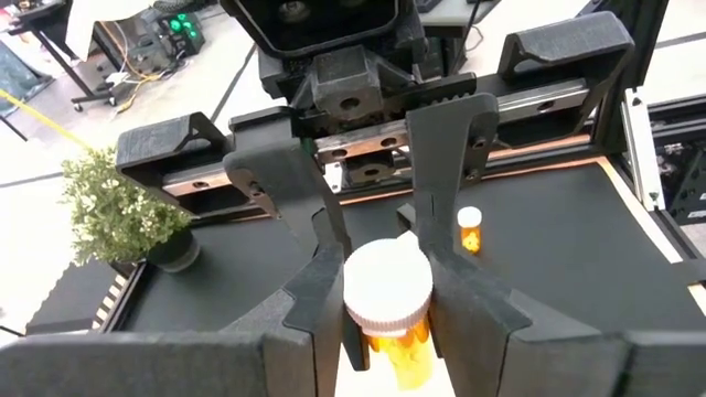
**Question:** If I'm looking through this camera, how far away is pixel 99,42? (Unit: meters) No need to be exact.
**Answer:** 3.72m.

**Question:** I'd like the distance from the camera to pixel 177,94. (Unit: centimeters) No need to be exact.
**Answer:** 340cm.

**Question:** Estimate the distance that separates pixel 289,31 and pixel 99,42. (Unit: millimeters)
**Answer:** 4772mm.

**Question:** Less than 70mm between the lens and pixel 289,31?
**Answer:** No.

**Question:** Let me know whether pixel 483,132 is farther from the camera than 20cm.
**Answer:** No.

